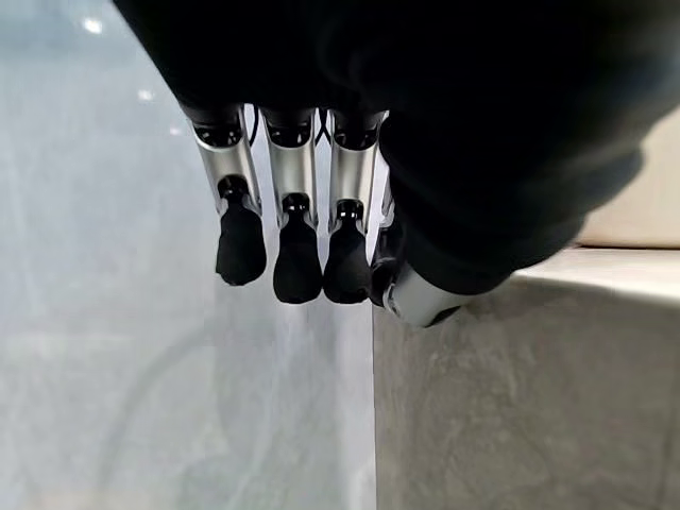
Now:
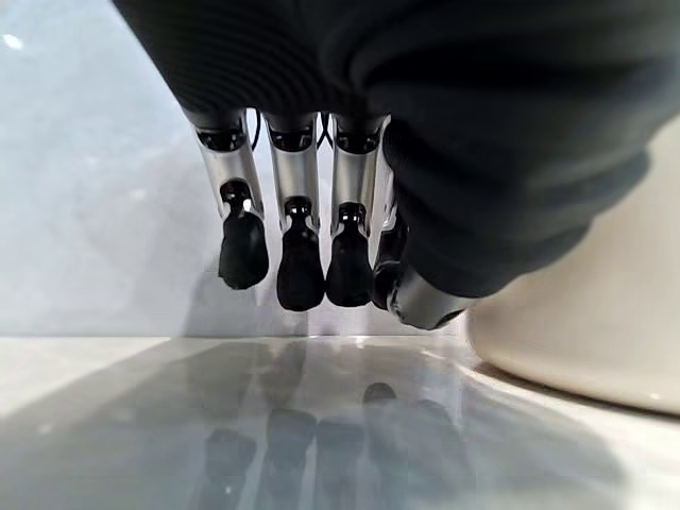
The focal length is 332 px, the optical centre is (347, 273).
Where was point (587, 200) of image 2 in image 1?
on the gripper
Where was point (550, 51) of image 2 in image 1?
on the gripper
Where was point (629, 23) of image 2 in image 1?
on the gripper
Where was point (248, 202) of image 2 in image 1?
moved
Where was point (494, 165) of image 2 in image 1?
on the gripper
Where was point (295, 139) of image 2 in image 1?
on the gripper
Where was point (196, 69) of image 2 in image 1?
on the gripper
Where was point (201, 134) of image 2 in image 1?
on the gripper
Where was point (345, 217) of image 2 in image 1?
moved
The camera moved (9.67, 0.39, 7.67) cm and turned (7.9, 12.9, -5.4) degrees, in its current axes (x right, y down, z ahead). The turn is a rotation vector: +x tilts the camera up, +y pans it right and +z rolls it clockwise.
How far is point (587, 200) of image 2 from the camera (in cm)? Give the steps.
In image 1: it moves with the camera, so can't triangulate
Depth ≈ 6.1 cm
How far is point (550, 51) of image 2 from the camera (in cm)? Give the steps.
In image 1: it moves with the camera, so can't triangulate
Depth ≈ 4.1 cm
